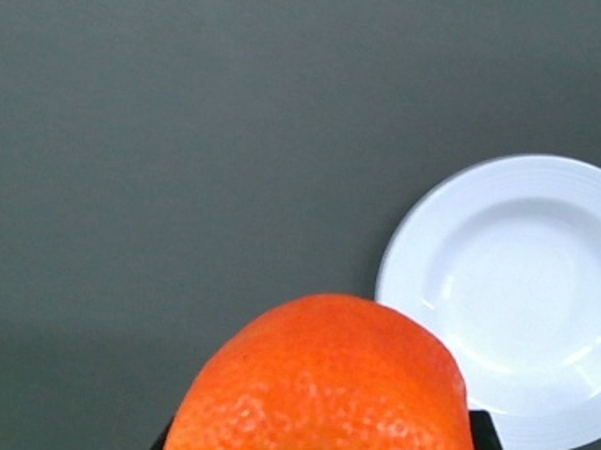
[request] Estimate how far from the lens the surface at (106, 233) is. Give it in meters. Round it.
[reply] 0.51 m.
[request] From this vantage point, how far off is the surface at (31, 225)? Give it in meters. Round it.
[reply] 0.52 m.
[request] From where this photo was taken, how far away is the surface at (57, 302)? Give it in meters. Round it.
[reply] 0.53 m.
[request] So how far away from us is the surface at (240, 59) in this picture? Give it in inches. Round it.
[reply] 19 in.
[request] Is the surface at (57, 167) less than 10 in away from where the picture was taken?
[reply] No.
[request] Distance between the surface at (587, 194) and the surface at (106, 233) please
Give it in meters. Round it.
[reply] 0.36 m.
